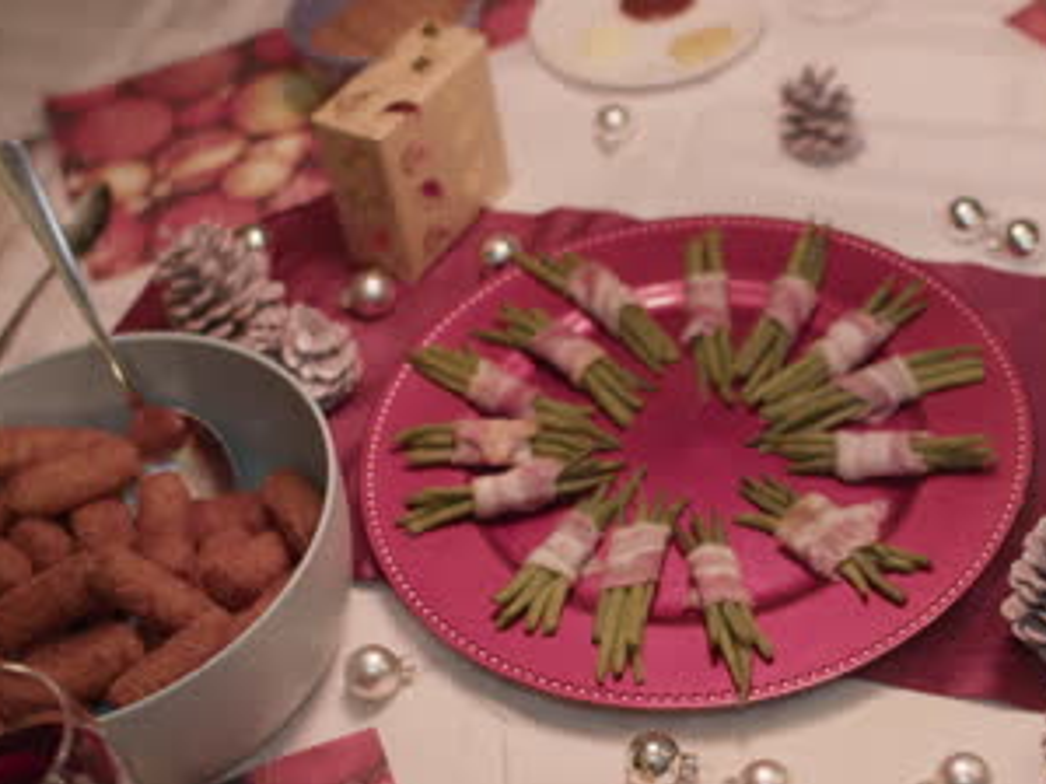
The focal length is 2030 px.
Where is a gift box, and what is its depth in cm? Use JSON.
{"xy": [414, 148], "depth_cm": 109.5}
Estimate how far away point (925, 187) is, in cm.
116.9
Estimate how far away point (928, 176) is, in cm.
117.5
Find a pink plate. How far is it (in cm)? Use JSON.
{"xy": [708, 477], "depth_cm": 101.9}
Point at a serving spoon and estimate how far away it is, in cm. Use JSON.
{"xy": [145, 414], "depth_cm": 101.4}
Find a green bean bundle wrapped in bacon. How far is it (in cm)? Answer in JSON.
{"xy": [876, 390], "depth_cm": 103.2}
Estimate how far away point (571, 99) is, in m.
1.249
